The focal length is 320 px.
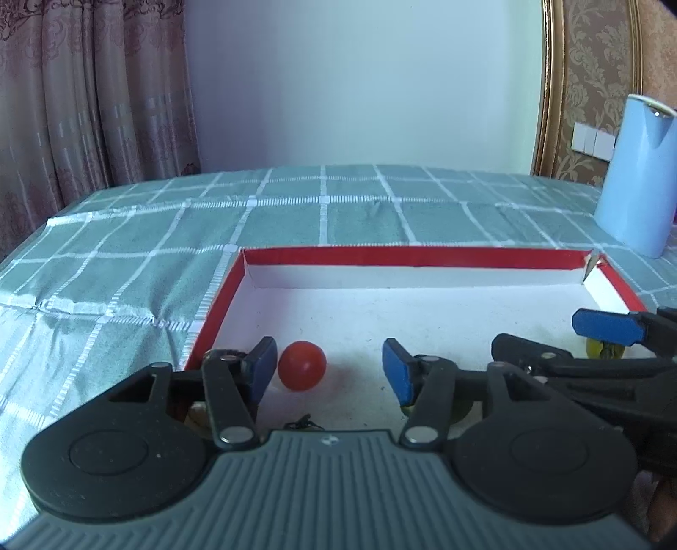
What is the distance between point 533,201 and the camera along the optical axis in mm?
413

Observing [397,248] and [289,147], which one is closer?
[397,248]

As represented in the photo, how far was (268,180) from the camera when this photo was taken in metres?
0.464

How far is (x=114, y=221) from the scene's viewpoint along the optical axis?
0.362 meters

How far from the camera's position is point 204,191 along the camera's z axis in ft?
1.428

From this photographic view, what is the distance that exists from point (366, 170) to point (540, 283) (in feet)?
1.111

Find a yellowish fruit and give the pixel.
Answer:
[601, 350]

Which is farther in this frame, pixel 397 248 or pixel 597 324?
pixel 397 248

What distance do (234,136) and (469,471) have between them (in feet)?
3.980

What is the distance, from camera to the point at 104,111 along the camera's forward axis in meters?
0.655

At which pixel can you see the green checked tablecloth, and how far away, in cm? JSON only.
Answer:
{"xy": [126, 254], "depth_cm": 29.1}

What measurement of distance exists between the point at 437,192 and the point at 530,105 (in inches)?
28.13

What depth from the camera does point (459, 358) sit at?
7.08 inches

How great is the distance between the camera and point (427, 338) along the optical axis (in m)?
0.194

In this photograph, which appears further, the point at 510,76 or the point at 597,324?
the point at 510,76

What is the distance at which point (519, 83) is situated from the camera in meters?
0.728

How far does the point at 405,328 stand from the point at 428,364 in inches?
4.17

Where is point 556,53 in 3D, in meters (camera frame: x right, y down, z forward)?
(0.644, -0.607, 0.557)

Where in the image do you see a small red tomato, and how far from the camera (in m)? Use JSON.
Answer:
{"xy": [301, 365], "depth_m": 0.141}

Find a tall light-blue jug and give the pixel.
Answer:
(634,178)

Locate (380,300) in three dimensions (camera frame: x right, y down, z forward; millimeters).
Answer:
(37, 24, 226)
